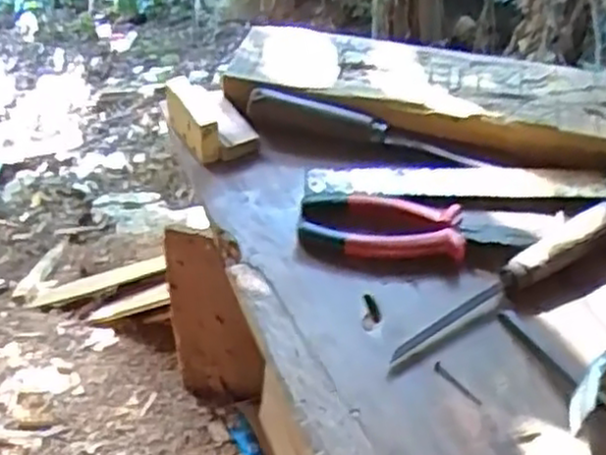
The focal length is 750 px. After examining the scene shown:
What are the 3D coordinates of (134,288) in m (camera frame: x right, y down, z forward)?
(-0.391, 0.141, 1.726)

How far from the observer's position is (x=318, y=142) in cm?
70.9

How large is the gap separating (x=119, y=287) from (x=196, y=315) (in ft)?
2.057

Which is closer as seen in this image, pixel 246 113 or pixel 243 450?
pixel 246 113

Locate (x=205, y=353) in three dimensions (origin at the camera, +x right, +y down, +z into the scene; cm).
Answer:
(-17.2, 22.2, 132.5)

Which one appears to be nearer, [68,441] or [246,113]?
[246,113]

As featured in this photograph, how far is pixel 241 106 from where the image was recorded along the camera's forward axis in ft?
2.391

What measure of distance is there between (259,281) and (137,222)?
2.227 m

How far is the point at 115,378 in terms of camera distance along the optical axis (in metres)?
1.525

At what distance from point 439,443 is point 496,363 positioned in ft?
0.261

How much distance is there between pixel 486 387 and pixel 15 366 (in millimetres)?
1311

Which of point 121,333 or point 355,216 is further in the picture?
point 121,333

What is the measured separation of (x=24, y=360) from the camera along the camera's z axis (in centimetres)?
160.8

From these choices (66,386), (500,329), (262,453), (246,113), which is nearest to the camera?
(500,329)

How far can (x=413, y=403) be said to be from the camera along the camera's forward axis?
51.5 centimetres

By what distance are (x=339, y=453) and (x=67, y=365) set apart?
47.98 inches

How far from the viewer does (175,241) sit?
111.1 centimetres

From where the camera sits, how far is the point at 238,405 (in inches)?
56.22

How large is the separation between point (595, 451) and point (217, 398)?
103.8cm

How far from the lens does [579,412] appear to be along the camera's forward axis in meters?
0.482

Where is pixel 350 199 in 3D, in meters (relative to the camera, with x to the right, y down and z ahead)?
(0.040, -0.024, 0.645)

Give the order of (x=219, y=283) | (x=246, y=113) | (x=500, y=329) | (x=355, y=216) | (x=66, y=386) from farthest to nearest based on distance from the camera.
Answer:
(x=66, y=386) > (x=219, y=283) > (x=246, y=113) > (x=355, y=216) > (x=500, y=329)

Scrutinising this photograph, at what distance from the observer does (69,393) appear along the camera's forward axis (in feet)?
4.838
